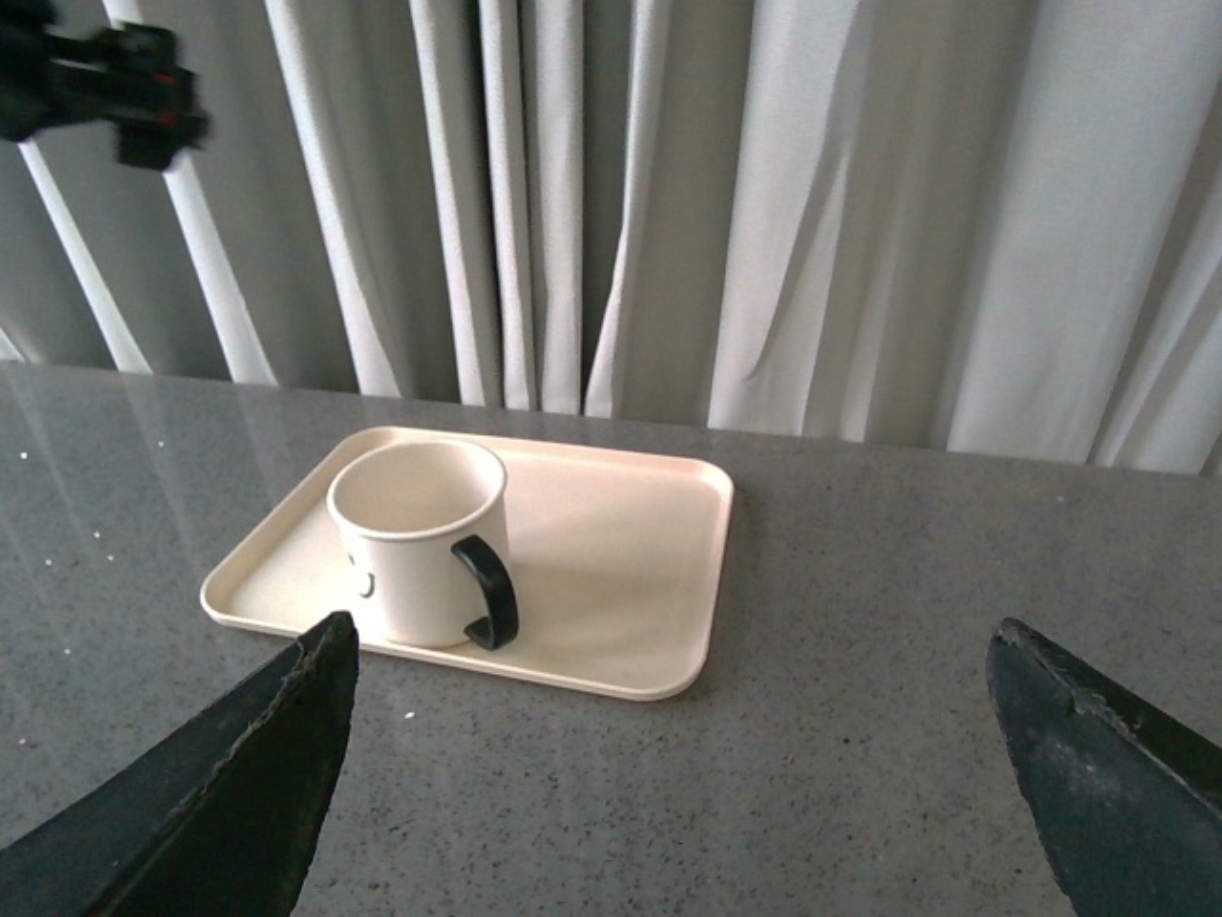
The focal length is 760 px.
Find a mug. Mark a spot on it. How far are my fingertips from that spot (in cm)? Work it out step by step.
Where the fingertips would meet: at (671, 638), depth ≈ 10.0 cm
Mug: at (417, 507), depth ≈ 46.6 cm
Ahead = object depth − fingertip depth = 46.6 − 10.0 = 36.6 cm
Right of the fingertips ≈ -12.7 cm
Down from the fingertips ≈ 0.2 cm
Straight-line distance = √(ahead² + right² + down²) = √(36.6² + (-12.7)² + 0.2²) = 38.7 cm
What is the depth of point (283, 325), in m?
0.703
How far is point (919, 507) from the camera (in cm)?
54.8
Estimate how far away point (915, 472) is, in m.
0.586
